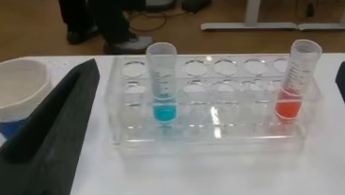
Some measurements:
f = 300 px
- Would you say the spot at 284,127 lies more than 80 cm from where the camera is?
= no
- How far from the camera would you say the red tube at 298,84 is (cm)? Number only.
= 31.5
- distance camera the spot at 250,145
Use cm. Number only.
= 36.2
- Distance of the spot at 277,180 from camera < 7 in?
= no
